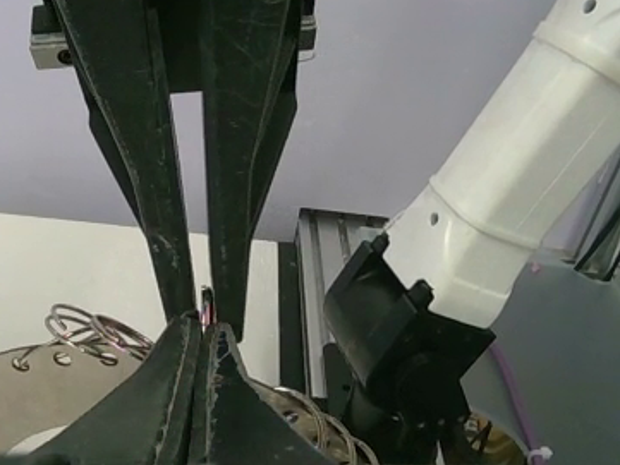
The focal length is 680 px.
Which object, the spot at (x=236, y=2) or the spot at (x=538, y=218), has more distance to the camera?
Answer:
The spot at (x=538, y=218)
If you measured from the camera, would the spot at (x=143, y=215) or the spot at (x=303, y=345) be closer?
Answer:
The spot at (x=143, y=215)
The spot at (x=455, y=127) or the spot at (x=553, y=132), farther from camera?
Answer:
The spot at (x=455, y=127)
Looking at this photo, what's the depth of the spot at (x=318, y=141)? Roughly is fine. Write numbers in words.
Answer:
Sixty-six centimetres
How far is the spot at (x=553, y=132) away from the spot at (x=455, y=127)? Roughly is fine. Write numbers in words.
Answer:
Thirty-four centimetres
